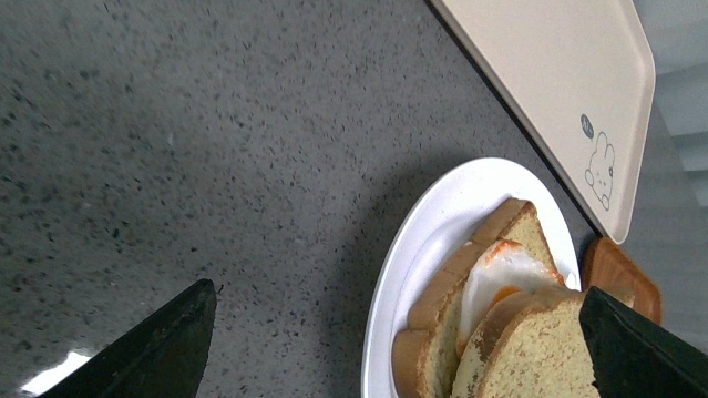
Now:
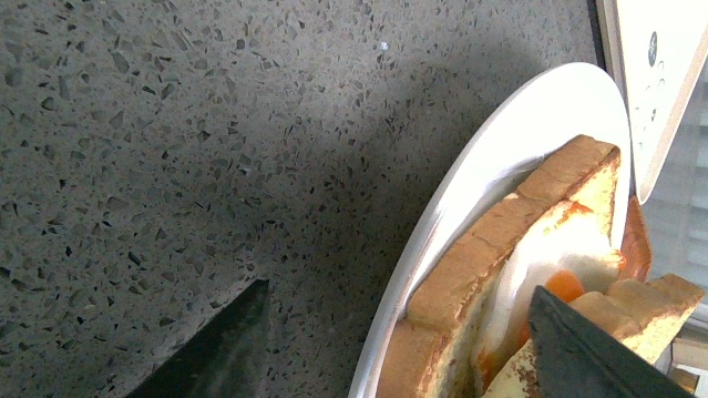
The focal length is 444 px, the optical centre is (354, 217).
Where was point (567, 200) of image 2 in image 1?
[501, 239]
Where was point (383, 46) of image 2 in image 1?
[364, 170]
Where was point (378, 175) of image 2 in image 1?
[373, 239]
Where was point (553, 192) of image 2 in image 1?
[491, 236]
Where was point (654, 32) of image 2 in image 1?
[582, 114]
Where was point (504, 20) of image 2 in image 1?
[441, 139]
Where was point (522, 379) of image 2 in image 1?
[477, 347]
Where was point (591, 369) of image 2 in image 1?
on the gripper
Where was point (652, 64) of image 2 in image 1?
[591, 136]
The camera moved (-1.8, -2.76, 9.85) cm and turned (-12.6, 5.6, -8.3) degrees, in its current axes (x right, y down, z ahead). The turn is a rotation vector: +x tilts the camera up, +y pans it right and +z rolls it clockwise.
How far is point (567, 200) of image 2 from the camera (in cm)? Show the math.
Same point in image 1: (501, 239)
Lens distortion: small
Corrected for the turn = (501, 239) rotated by (12.6, -5.6, 8.3) degrees = (458, 159)
Parallax in x = 458 - 567 = -109 px
Pixels from centre = 458 - 354 = 104 px
Depth = (focal length * move right - pixels from centre * move ahead) / parallax = (444 * (-1.8) - 104 * 9.85) / (-109) = (-799.2 - 1024.4) / (-109) = -1823.6 / (-109) = 16.7 cm
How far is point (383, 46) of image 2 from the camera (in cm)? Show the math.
Same point in image 1: (364, 170)
Lens distortion: small
Corrected for the turn = (364, 170) rotated by (12.6, -5.6, 8.3) degrees = (334, 66)
Parallax in x = 334 - 383 = -49 px
Pixels from centre = 334 - 354 = -20 px
Depth = (focal length * move right - pixels from centre * move ahead) / parallax = (444 * (-1.8) - (-20) * 9.85) / (-49) = (-799.2 - (-197)) / (-49) = -602.2 / (-49) = 12.3 cm
